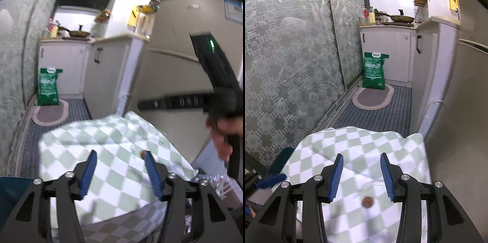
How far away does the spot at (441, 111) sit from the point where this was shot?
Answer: It's 35.3 centimetres away.
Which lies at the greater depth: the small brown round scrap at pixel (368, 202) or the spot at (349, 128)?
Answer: Probably the spot at (349, 128).
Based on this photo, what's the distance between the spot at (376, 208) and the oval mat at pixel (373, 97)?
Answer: About 107.9 centimetres apart.
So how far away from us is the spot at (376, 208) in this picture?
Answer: Depth: 15.1 centimetres.
